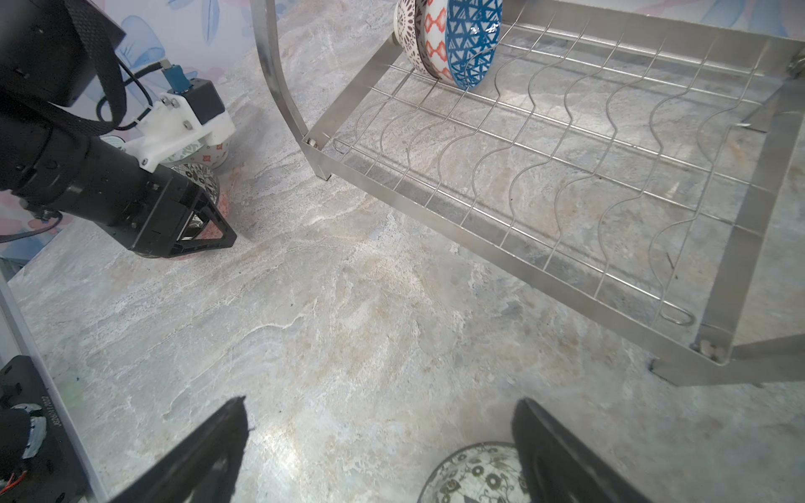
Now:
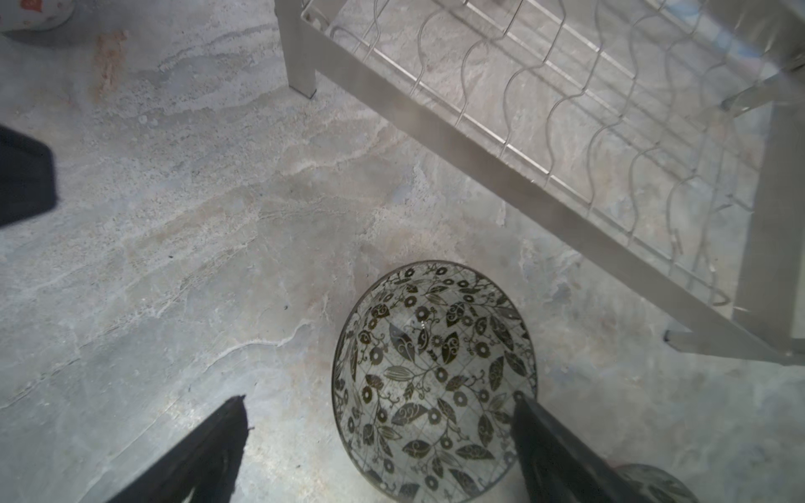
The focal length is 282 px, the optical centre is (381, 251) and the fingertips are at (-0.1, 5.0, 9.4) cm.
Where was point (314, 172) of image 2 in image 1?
[322, 222]
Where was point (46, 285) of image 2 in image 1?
[187, 285]
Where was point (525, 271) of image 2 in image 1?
[474, 289]
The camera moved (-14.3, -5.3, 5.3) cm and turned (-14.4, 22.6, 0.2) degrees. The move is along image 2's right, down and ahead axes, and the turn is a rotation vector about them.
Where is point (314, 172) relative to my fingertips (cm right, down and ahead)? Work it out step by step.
In image 1: (322, 222)
Lens distortion: small
Corrected for the turn = (322, 222) rotated by (14.4, -22.6, -0.2) degrees = (177, 133)
Parallax in x = 177 - 314 = -137 px
Pixels from centre = 177 - 381 = -204 px
Depth = (focal length * move right - pixels from centre * move ahead) / parallax = (282 * (-14.3) - (-204) * 5.3) / (-137) = (-4032.6 - (-1081.2)) / (-137) = -2951.4 / (-137) = 21.5 cm
Right of the camera ≈ -5.1 cm
Down from the camera ≈ -5.7 cm
Offset = (right, down, depth) - fingertips = (-5.1, -5.7, 21.5) - (-0.1, 5.0, 9.4) = (-5.0, -10.7, 12.1) cm
Would the fingertips close on that exact spot? no
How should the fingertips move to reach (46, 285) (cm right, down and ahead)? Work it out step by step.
In image 1: (187, 285)
Lens distortion: small
Corrected for the turn = (187, 285) rotated by (14.4, -22.6, -0.2) degrees = (-55, 213)
Parallax in x = -55 - 46 = -101 px
Pixels from centre = -55 - 381 = -436 px
Depth = (focal length * move right - pixels from centre * move ahead) / parallax = (282 * (-14.3) - (-436) * 5.3) / (-101) = (-4032.6 - (-2310.8)) / (-101) = -1721.8 / (-101) = 17.0 cm
Right of the camera = (x - centre x) * depth / focal length = (46 - 381) * 17.0 / 282 = -20.2 cm
Down from the camera = (y - centre y) * depth / focal length = (285 - 251) * 17.0 / 282 = 2.0 cm
Offset = (right, down, depth) - fingertips = (-20.2, 2.0, 17.0) - (-0.1, 5.0, 9.4) = (-20.1, -3.0, 7.6) cm
Would the fingertips close on that exact spot? no
